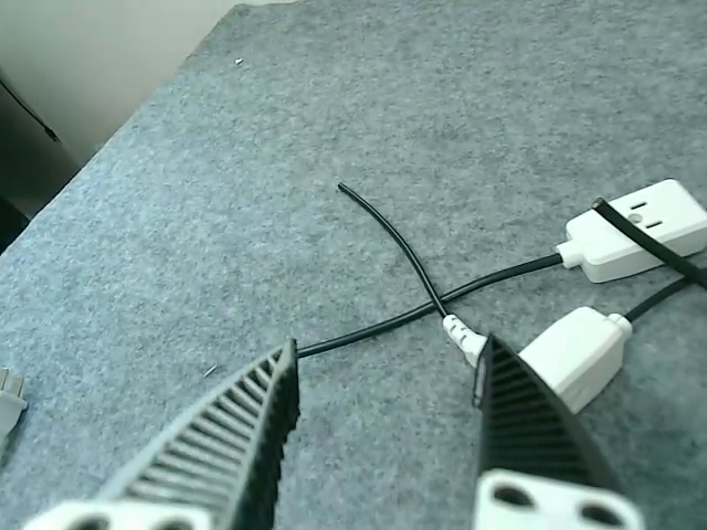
(1) Tell me how much more distant the spot at pixel <486, 31> is than the spot at pixel <502, 244>. Use inches.
Solution: 4.7in
(2) So which is further, the spot at pixel <504, 437> or the spot at pixel <669, 377>?
Solution: The spot at pixel <669, 377>
(3) Please report the distance between the lens and the spot at pixel <527, 342>. Use inches.
Solution: 8.5in
(4) How far from the camera would you say the spot at pixel <545, 193> is (inches)?
Solution: 10.3in
(5) How far off is the spot at pixel <486, 31> from the spot at pixel <527, 342> (inches)?
Solution: 10.2in
(6) Where along the depth axis is the spot at pixel <502, 332>, counting from the camera (inches)?
Solution: 8.7in
